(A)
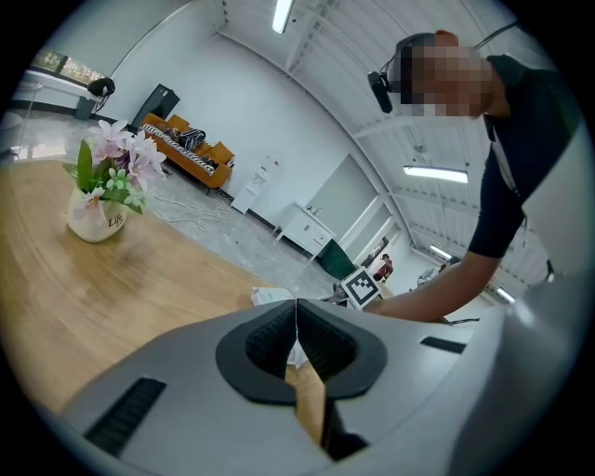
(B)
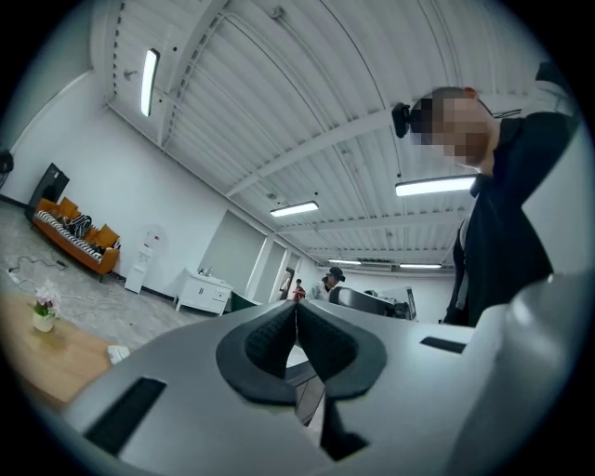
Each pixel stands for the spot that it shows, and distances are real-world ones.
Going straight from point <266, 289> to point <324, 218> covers 2.98 metres.
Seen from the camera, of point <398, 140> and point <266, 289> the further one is point <266, 289>.
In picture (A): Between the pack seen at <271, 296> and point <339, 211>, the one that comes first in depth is the pack seen at <271, 296>.
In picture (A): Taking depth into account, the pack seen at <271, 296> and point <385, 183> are 4.01 metres apart.
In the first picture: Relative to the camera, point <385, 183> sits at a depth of 3.18 metres.
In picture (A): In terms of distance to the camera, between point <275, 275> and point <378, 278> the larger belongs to point <378, 278>.
